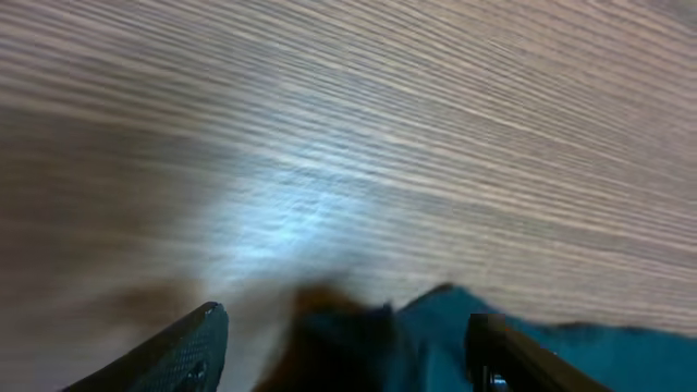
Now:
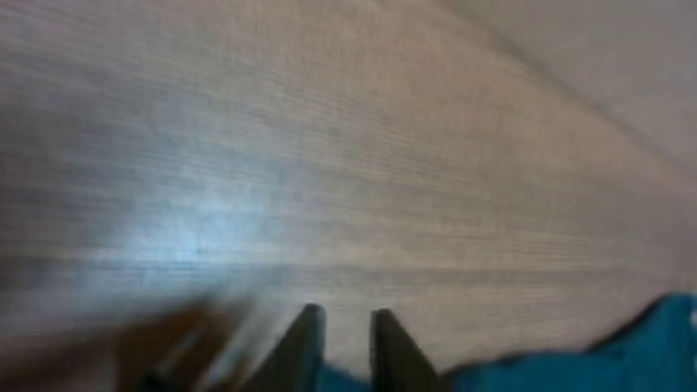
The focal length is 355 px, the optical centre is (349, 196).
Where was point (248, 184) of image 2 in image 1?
[408, 121]
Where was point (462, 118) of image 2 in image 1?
[608, 79]
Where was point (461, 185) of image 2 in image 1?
[599, 149]
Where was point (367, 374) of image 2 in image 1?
[490, 307]
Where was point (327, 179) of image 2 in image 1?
[472, 125]
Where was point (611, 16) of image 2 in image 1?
out of view
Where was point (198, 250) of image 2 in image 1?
[366, 171]
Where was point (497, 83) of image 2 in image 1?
[654, 43]
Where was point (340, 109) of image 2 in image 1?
[489, 60]
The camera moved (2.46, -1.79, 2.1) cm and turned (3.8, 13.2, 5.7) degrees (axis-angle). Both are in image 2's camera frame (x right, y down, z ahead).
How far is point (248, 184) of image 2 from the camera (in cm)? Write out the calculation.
Same point in image 1: (408, 121)
Lens distortion: small
Without the rotation = (408, 121) rotated by (-3.8, -13.2, -5.7) degrees = (319, 145)
Disparity in x = 319 − 248 = 71 px
Pixels from centre = 319 − 349 = -30 px
Depth = (focal length × move right − pixels from centre × move ahead) / disparity = (355 × 2.46 − (-30) × 2.1) / 71 = (873.3 − (-63)) / 71 = 936.3 / 71 = 13.2 cm
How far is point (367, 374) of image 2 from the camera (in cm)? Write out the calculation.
Same point in image 1: (490, 307)
Lens distortion: small
Without the rotation = (490, 307) rotated by (-3.8, -13.2, -5.7) degrees = (415, 315)
Disparity in y = 315 − 374 = -59 px
Pixels from centre = 315 − 196 = 119 px
Depth = (focal length × move down − pixels from centre × move ahead) / disparity = (355 × (-1.79) − 119 × 2.1) / (-59) = (-635.45 − 249.9) / (-59) = -885.35 / (-59) = 15.0 cm
